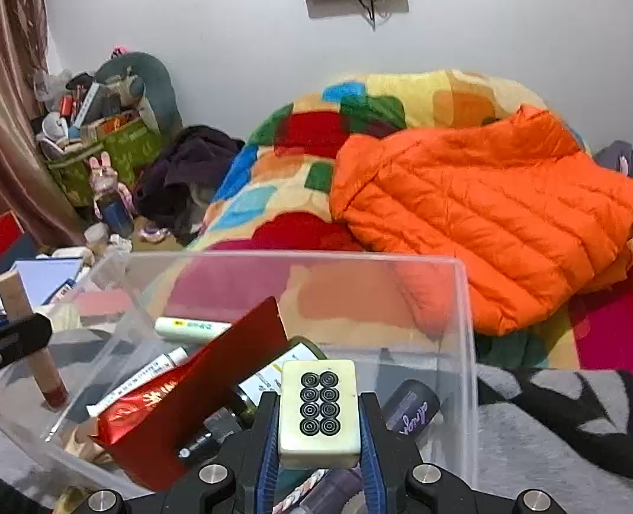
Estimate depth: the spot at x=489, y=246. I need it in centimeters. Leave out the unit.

38.2

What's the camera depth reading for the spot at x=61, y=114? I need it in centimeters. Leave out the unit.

151.7

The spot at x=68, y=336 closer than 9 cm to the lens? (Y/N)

N

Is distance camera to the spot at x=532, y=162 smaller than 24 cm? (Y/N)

N

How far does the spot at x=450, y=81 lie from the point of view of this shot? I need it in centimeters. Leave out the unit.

70.2

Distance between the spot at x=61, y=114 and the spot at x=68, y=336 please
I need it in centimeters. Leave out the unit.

196.6

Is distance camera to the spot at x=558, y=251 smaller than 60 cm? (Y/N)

Y

